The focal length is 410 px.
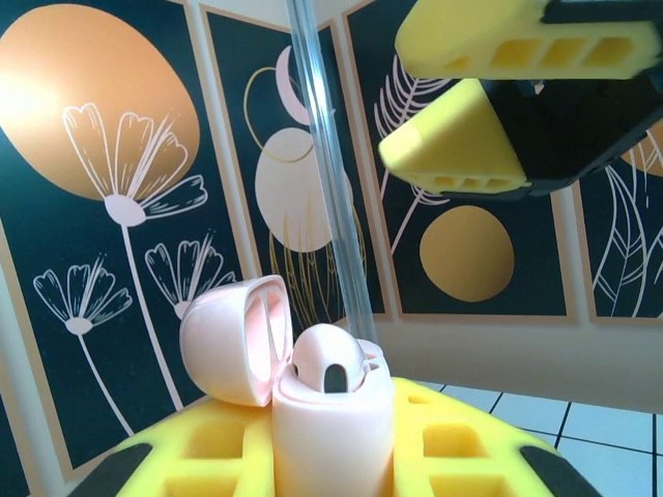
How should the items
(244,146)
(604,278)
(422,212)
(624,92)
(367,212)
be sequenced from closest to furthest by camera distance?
(624,92), (604,278), (244,146), (422,212), (367,212)

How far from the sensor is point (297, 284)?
31.63 inches

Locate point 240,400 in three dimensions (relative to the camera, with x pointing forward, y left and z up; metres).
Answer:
(0.068, 0.015, -0.025)

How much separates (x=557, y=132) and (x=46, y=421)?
0.577 metres

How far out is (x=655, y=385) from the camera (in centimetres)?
60.8

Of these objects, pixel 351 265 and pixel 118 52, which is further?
pixel 351 265

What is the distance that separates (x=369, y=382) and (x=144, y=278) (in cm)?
57.2

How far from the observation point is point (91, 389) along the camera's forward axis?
51.0cm

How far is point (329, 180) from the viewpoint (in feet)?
2.878

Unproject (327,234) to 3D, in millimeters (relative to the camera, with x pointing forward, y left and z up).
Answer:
(886, 3, 35)

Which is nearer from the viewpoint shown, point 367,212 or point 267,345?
point 267,345

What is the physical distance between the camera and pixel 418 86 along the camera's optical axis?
74.2cm

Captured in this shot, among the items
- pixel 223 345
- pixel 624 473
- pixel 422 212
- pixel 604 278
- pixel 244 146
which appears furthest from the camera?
pixel 422 212

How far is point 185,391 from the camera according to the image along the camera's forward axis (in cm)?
60.6

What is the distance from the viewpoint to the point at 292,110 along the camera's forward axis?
83.3cm

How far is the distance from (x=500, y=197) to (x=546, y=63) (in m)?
0.093

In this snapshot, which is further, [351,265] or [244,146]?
[351,265]

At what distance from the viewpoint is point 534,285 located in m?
0.690

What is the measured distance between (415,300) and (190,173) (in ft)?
1.628

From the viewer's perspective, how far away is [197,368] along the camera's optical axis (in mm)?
70

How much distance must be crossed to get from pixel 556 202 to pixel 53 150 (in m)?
0.715

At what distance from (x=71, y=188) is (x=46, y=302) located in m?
0.143

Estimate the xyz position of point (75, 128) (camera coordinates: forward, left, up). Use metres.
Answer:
(0.519, 0.326, 0.156)
